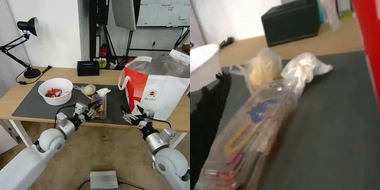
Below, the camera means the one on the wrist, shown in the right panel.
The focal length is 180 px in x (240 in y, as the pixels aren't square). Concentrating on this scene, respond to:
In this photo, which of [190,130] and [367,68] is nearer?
[190,130]

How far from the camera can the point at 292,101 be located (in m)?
0.36

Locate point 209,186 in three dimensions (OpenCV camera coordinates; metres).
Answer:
(-0.102, 0.092, 0.255)

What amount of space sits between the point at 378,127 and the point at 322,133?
0.284 ft

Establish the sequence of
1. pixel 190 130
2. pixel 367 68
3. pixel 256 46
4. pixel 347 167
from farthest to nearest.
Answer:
1. pixel 256 46
2. pixel 367 68
3. pixel 347 167
4. pixel 190 130

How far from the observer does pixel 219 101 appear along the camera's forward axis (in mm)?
106

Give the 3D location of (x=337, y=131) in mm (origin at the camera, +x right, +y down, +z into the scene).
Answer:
(86, 45, 297)

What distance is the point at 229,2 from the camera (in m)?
0.93

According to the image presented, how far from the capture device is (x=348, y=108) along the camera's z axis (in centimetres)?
32.7

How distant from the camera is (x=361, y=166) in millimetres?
240

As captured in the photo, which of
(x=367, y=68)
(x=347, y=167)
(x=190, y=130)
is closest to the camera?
(x=190, y=130)

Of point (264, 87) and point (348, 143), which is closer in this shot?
point (348, 143)

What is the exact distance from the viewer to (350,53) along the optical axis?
47.3 cm

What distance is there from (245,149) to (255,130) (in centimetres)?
2.9

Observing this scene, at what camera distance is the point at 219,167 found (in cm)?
25.5

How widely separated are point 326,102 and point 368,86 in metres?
0.09

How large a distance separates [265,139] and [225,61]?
56.6 cm

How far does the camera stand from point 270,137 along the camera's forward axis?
10.96 inches

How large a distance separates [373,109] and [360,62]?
0.15 m

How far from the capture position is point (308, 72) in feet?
1.32

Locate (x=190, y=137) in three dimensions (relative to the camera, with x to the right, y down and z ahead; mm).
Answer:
(-40, 13, 80)

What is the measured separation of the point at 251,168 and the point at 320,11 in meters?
0.66

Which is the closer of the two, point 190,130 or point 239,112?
point 190,130
